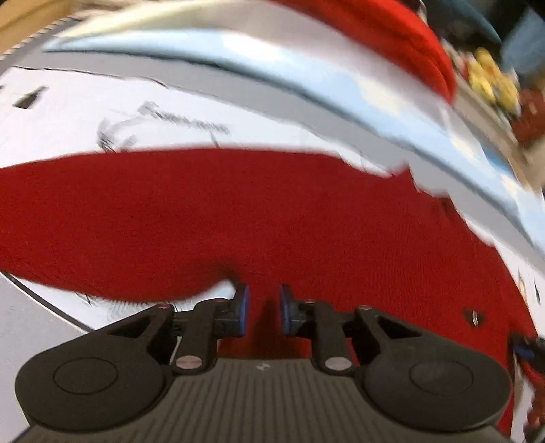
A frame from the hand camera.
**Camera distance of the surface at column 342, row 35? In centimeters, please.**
It's roughly 39.1 cm from the lens.

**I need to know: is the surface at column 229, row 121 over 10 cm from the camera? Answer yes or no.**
yes

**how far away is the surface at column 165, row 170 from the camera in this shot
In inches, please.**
8.0 in, roughly.

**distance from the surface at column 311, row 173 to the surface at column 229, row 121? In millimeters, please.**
Approximately 108 mm.

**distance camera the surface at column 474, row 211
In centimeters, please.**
About 33.9 cm from the camera.

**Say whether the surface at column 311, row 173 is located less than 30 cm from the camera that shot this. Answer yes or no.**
yes

